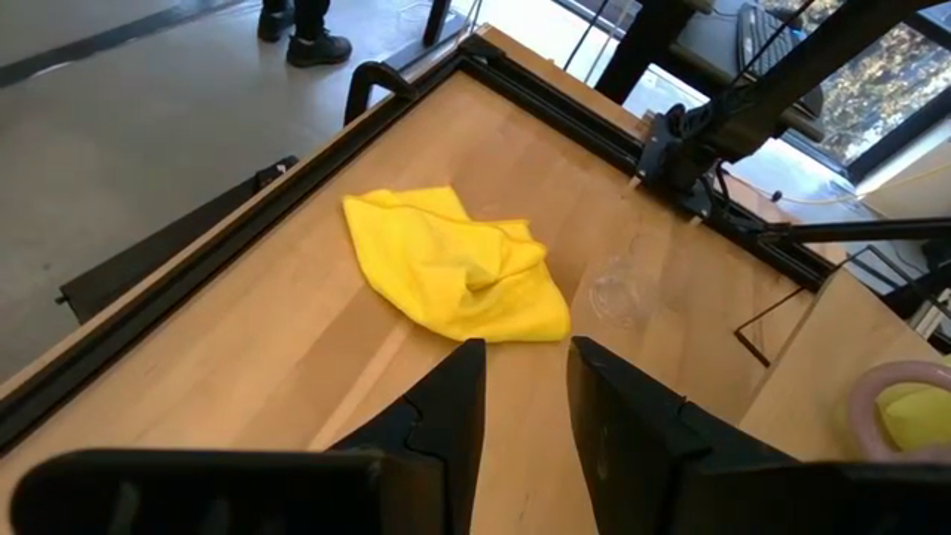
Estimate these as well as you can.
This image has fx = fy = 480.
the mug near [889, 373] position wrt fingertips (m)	right: 0.255 / down: 0.112 / forward: 0.172
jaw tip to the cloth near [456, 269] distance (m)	0.320
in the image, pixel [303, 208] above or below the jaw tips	above
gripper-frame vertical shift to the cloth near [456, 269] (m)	down: 0.089
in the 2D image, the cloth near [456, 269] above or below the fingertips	above
